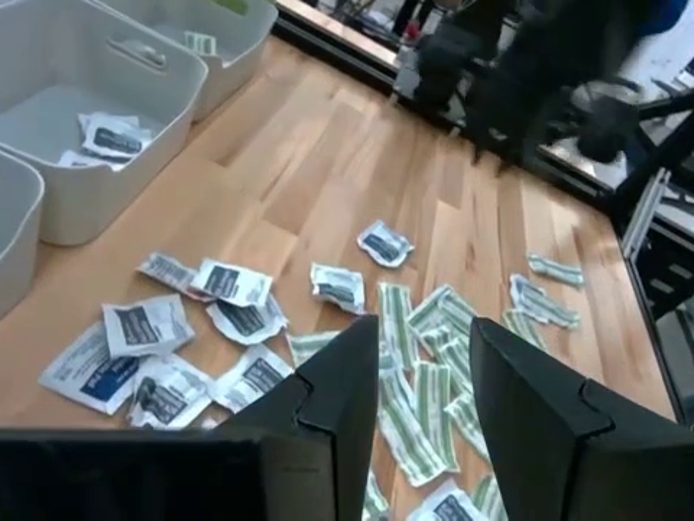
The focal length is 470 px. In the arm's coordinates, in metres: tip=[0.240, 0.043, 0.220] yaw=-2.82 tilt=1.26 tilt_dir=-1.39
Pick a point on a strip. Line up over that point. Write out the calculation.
Strip: at (434, 375)
Spot straight below the gripper: below the picture
Error right in the picture ~ 0.120 m
Error up in the picture ~ 0.170 m
Picture right, in the arm's axes = (cos(yaw), sin(yaw)) = (cos(-2.82), sin(-2.82)) = (-0.949, -0.316)
Picture up, in the arm's axes = (-sin(yaw), cos(yaw)) = (0.316, -0.949)
Move = error right * picture right + error up * picture up = 0.120 * (-0.949, -0.316) + 0.170 * (0.316, -0.949) = (-0.060, -0.199) m
New position = tip + move = (0.240, 0.043) + (-0.060, -0.199) = (0.180, -0.156) m
Distance to move = sqrt((-0.060)**2 + (-0.199)**2) = 0.208 m
Lined up before moving (within 0.02 m)? 0.208 >= 0.02, so no
